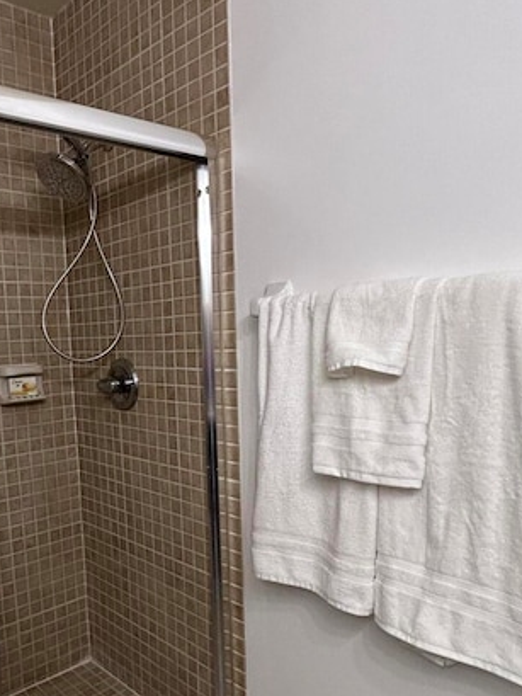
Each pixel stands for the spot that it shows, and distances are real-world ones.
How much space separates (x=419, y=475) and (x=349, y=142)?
0.66 meters

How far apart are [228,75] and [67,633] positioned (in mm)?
1845

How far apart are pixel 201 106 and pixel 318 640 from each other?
131 cm

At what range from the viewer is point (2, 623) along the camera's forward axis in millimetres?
1776

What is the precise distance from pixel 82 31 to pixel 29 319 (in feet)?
2.95

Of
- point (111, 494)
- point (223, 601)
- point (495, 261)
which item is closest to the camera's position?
point (495, 261)

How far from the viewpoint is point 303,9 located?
1318 millimetres

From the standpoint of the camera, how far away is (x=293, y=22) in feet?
4.38

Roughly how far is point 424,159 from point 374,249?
17cm

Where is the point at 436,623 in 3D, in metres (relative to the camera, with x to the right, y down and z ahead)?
(0.30, 0.49, 1.04)

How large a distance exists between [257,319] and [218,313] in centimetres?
14

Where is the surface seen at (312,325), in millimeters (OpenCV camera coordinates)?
(91, -35, 1246)

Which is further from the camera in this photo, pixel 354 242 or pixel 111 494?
pixel 111 494

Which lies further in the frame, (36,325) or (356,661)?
(36,325)

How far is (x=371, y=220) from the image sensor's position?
4.00 feet

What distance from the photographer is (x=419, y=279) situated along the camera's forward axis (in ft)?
3.61

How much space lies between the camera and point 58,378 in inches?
77.6

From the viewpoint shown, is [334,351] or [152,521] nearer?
[334,351]

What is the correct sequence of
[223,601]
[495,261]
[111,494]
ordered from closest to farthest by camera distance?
[495,261] < [223,601] < [111,494]

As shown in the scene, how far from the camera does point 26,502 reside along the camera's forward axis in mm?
1861

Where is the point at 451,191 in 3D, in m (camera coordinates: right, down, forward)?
(0.31, -0.26, 1.12)

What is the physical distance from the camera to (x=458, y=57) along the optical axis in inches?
43.7

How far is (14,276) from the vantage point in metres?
1.88
